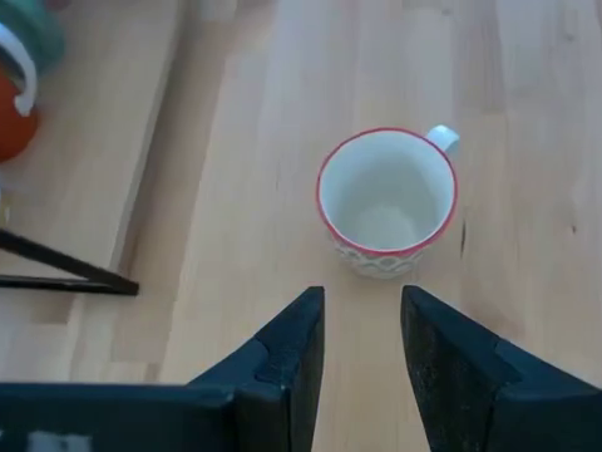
Should a centred tool travel towards or away from the right side of the frame to grab the green mug @ (25, 19)? Answer in JSON. Answer: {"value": "away from"}
Drag the green mug @ (25, 19) horizontally toward the nearest side edge of the frame. Which of its sides is at the front, left or right? Answer in JSON. Answer: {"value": "left"}
